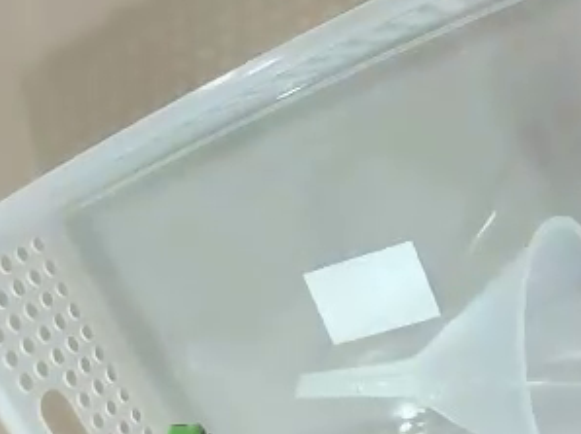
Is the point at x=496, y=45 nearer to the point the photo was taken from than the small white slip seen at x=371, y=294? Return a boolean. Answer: True
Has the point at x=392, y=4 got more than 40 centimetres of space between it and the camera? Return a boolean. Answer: False
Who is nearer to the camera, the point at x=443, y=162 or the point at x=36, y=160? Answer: The point at x=443, y=162
